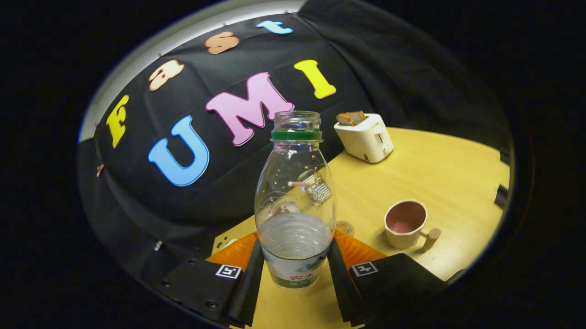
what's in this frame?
A gripper holds a clear plastic bottle over a light wooden table with a mug and a white toaster on it, in front of a black cloth with colorful letters.
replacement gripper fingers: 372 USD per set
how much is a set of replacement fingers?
372 USD
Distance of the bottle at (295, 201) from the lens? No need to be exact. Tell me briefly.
9 centimetres, roughly.
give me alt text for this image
Fisheye wrist view of a gripper with a clear bottle at a tabletop, with colorful letters on a dark backdrop.
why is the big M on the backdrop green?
It isn't, the M is pink.
